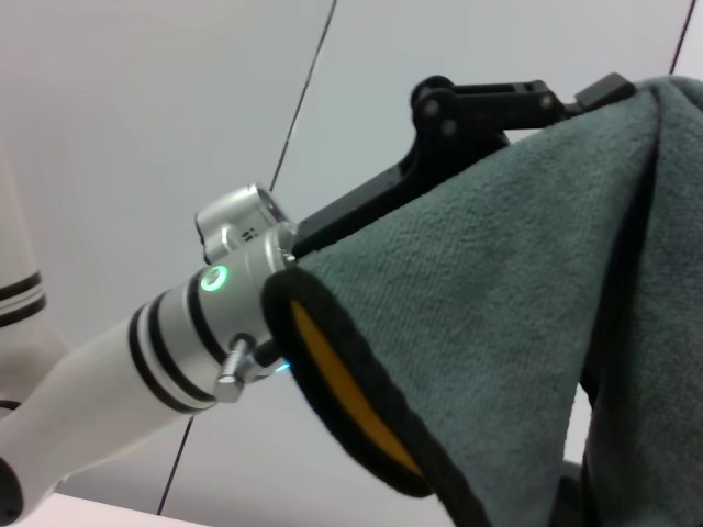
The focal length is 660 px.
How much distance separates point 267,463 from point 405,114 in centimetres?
36.3

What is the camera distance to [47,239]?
580mm

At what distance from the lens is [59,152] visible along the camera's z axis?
22.85 inches

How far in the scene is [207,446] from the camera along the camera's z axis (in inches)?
24.27

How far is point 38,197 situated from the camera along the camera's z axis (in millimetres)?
577

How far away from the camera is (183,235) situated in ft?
1.986

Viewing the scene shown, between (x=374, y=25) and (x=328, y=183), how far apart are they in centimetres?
16.0

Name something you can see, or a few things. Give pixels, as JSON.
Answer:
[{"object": "towel", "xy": [494, 318]}]

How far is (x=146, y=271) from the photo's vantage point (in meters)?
0.599

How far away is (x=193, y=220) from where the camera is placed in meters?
0.607

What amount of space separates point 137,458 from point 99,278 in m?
0.167

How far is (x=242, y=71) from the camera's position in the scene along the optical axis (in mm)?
615

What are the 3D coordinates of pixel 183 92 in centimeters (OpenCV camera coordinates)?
(-15.8, -15.6, 60.3)

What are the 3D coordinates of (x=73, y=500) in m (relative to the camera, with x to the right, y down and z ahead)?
(-0.245, 0.202, 0.577)

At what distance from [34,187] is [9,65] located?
10.4cm
